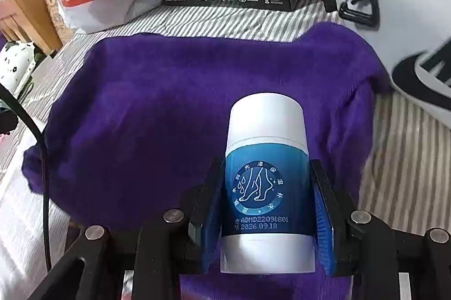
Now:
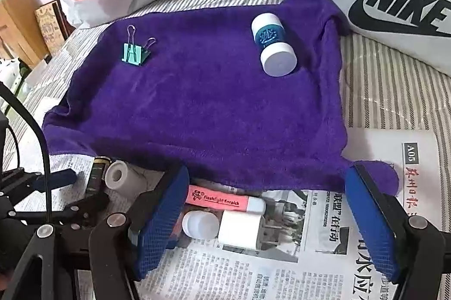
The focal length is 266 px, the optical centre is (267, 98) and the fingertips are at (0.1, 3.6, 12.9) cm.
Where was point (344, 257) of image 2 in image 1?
out of view
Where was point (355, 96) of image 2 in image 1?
[381, 198]
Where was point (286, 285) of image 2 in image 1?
out of view
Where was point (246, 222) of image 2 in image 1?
out of view
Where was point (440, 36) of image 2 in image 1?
out of view
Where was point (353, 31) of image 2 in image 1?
[395, 90]
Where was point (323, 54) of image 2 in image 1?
[347, 131]
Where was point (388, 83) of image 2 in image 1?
[427, 180]
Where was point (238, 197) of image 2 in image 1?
out of view
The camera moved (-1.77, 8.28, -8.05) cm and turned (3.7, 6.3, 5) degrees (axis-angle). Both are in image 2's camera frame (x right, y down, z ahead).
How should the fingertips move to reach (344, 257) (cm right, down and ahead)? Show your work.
Match in image 1: out of view, so can't triangulate
Depth by eye ≈ 16.8 cm
Right of the camera ≈ 5.7 cm
Down from the camera ≈ 11.9 cm
From the fingertips = (right, down, depth) - fingertips = (5.7, 11.9, 16.8) - (0.1, 3.6, 12.9) = (5.6, 8.3, 3.9) cm
Between the fingers? no
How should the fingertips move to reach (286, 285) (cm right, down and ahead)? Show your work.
Match in image 1: out of view, so can't triangulate
Depth by eye ≈ 16.1 cm
Right of the camera ≈ 1.4 cm
Down from the camera ≈ 13.8 cm
From the fingertips = (right, down, depth) - fingertips = (1.4, 13.8, 16.1) - (0.1, 3.6, 12.9) = (1.3, 10.2, 3.2) cm
Between the fingers? no
